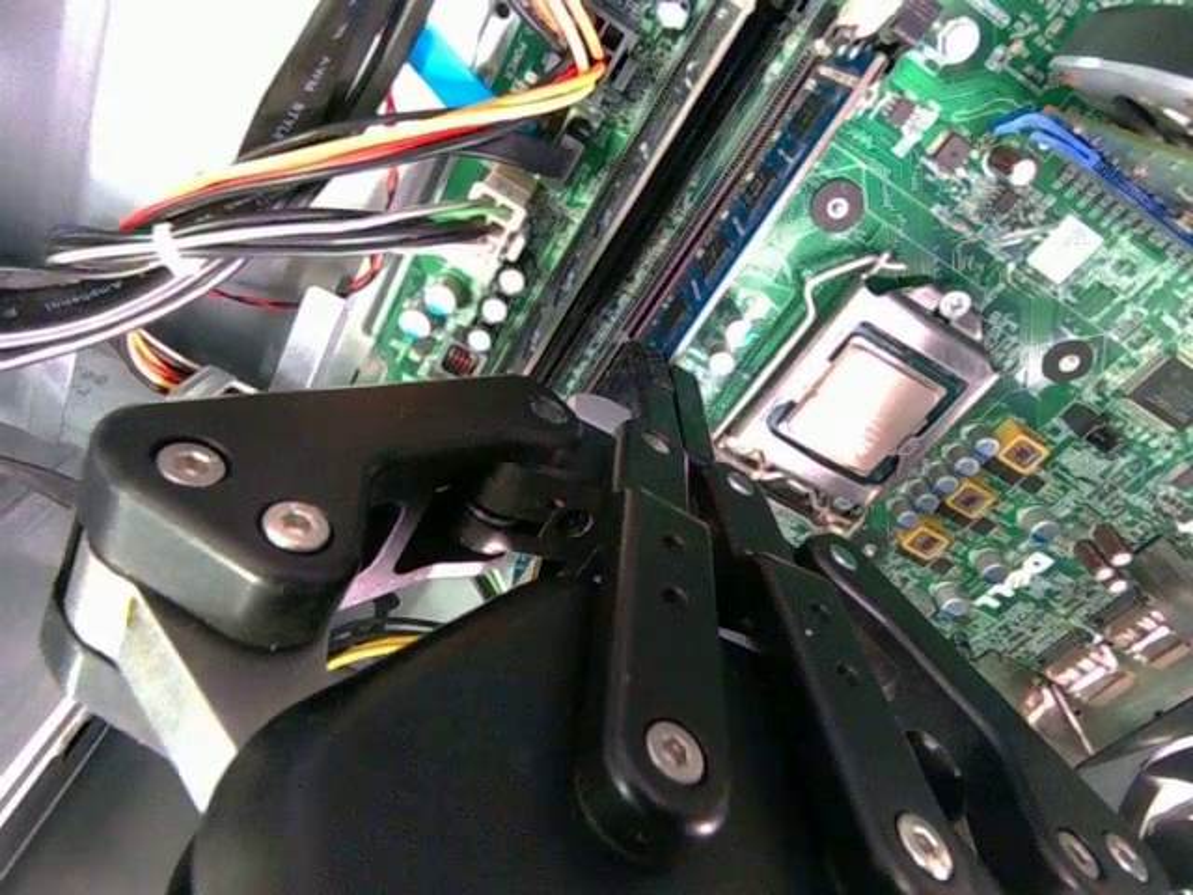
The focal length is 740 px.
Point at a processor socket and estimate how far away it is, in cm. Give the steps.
Pixel: (847, 418)
Edges: (786, 477), (944, 321)
Span in pixels = sqrt((944 - 786)^2 + (477 - 321)^2) = 222 px
Real span: about 5.7 cm
Depth = focal length * real span / span in pixels = 740 * 5.7 / 222 = 19.0 cm
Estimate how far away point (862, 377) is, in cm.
18.6
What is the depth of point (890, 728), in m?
0.082
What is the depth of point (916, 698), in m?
0.104
